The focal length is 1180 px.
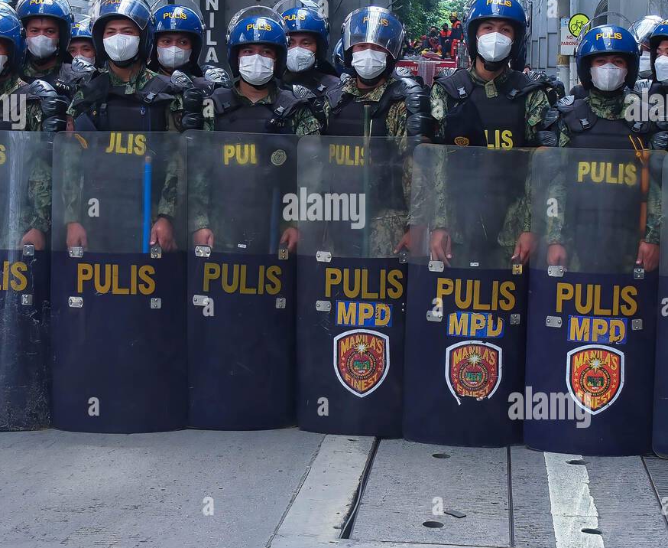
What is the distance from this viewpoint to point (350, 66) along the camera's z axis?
7280mm

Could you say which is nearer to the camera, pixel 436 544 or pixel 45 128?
pixel 436 544

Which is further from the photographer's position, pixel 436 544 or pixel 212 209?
pixel 212 209

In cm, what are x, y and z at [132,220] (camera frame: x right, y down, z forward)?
(-115, -31, 669)

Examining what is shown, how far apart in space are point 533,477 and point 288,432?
1520 mm

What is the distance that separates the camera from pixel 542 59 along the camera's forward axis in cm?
5488

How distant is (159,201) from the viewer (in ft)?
22.1

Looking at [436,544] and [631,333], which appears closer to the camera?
[436,544]

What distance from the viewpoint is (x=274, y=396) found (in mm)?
6920

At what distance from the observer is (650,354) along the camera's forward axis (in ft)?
20.8

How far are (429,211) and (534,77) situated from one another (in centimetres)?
121

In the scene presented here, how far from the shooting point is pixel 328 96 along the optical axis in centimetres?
714

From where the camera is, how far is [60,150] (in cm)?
672

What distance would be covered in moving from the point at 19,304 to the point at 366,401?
208 cm

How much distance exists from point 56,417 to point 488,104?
124 inches

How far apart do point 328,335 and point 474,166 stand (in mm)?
1271

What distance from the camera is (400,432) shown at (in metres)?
6.78

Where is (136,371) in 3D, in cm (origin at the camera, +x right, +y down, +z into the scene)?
(-113, 56, 674)

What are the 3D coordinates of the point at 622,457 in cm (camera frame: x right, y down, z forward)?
(156, 99, 640)

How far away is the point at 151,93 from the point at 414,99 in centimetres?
160

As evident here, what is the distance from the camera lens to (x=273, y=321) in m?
6.89
